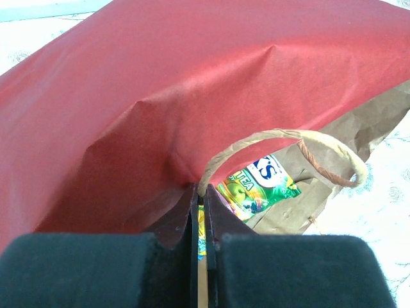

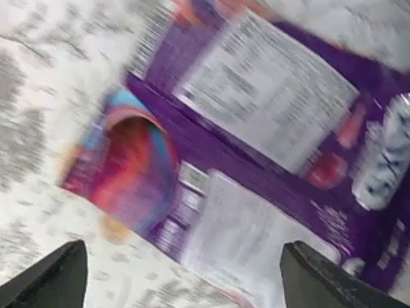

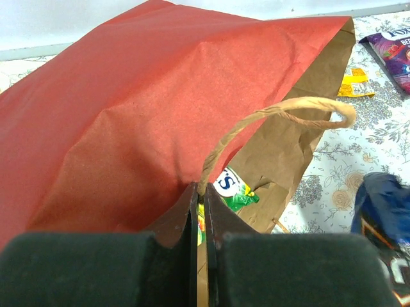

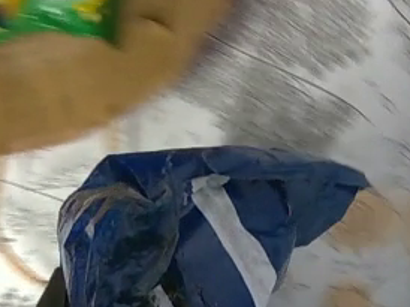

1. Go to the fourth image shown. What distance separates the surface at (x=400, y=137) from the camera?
27 cm
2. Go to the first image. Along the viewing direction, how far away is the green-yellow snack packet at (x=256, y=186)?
27 cm
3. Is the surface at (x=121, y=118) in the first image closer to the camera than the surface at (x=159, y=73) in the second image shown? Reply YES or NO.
YES
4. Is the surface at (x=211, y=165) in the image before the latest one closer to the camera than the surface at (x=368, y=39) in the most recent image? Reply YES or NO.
YES
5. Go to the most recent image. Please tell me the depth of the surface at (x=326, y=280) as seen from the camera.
27 cm
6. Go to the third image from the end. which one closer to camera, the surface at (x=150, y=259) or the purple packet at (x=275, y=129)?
the purple packet at (x=275, y=129)
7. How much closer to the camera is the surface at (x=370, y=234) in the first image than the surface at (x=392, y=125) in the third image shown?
11 cm
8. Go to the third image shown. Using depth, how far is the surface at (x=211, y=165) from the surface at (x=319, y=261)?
11 cm
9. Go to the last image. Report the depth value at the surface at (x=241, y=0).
30 cm
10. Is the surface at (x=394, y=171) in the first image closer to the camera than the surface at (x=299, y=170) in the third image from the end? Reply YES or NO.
NO
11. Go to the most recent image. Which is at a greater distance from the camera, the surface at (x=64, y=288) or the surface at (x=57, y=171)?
the surface at (x=57, y=171)
